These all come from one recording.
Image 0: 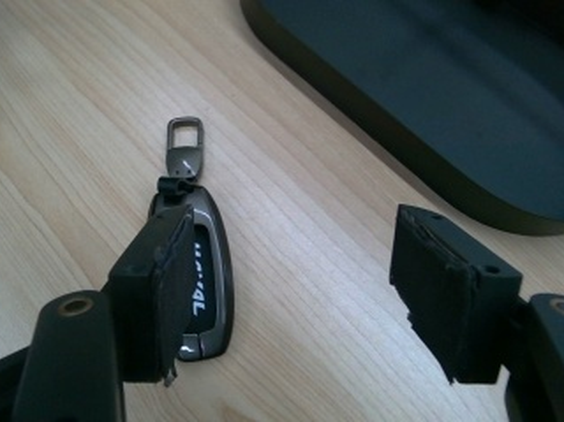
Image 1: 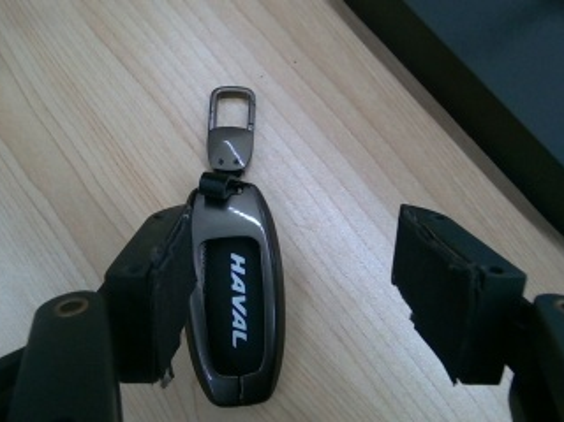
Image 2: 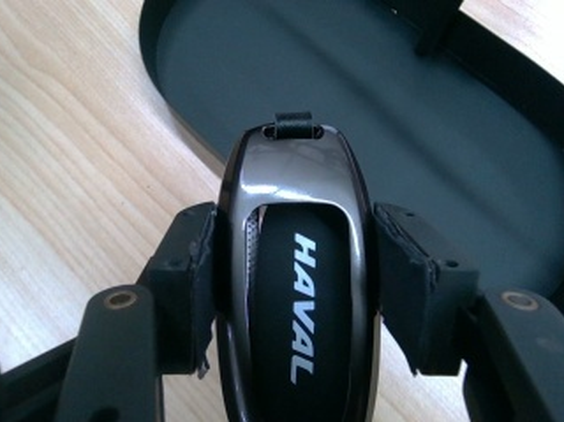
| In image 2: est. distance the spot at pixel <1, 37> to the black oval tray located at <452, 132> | 30.8 cm. |
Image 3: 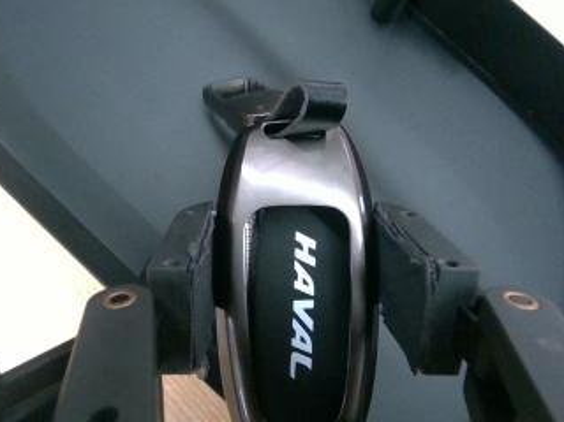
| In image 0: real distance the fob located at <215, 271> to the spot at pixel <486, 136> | 18.7 cm. |
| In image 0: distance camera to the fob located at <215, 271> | 19.0 cm. |
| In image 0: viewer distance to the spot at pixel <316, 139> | 23.6 cm. |
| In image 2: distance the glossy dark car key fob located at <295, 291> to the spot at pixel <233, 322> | 1.5 cm. |
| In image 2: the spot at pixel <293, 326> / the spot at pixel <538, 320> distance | 4.4 cm. |
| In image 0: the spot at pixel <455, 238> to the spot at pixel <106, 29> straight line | 26.5 cm. |
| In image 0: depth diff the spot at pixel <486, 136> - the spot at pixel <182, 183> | 4.7 cm. |
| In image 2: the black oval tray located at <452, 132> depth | 23.8 cm. |
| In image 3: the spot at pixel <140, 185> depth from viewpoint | 14.0 cm. |
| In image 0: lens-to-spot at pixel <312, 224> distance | 21.9 cm. |
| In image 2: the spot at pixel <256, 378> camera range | 8.1 cm. |
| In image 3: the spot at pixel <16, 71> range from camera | 14.0 cm. |
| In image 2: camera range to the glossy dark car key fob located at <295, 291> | 8.3 cm. |
